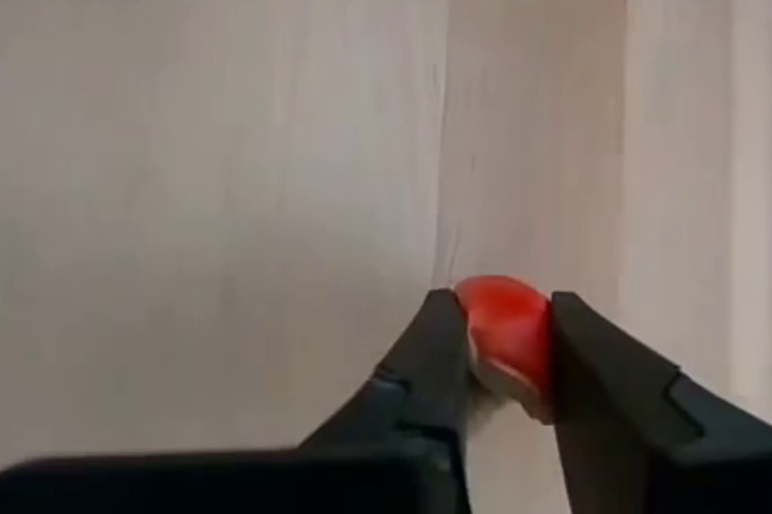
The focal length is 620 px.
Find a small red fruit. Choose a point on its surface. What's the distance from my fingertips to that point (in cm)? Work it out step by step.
Where the fingertips would meet: at (502, 325), depth ≈ 10.9 cm
Small red fruit: at (501, 326), depth ≈ 10.0 cm
Ahead = object depth - fingertip depth = 10.0 - 10.9 = -0.9 cm
Right of the fingertips ≈ -0.1 cm
Down from the fingertips ≈ -0.1 cm
Total distance = √(ahead² + right² + down²) = √((-0.9)² + (-0.1)² + (-0.1)²) = 0.9 cm
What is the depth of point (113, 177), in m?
0.134
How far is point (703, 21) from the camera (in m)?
0.169
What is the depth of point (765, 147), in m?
0.170
